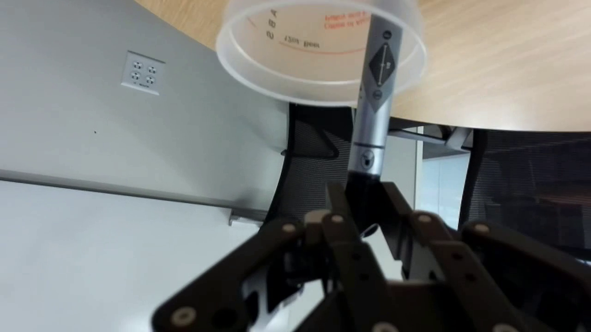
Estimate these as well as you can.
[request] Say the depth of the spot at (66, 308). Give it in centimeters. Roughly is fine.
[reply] 96 centimeters
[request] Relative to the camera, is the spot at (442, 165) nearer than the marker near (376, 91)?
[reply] nope
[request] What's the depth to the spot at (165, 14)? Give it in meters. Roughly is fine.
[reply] 0.31 meters
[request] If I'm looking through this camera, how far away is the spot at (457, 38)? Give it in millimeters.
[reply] 311 millimeters
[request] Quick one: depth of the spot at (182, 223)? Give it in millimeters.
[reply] 1159 millimeters
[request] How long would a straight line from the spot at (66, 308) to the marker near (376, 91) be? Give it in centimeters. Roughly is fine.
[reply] 115 centimeters
